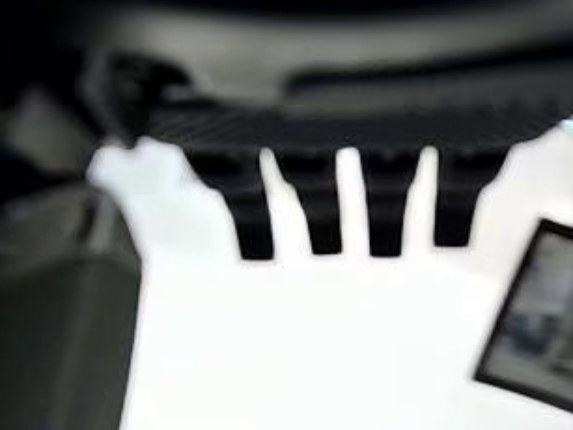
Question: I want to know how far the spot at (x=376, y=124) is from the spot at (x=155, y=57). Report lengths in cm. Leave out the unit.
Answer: 2.6

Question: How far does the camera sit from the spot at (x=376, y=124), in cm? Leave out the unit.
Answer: 7.0

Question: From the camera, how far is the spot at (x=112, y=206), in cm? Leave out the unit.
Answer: 7.0

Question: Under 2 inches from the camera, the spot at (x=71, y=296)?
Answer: nope

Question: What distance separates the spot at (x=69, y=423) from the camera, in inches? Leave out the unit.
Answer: 2.7

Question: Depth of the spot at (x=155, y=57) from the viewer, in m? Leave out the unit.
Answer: 0.060

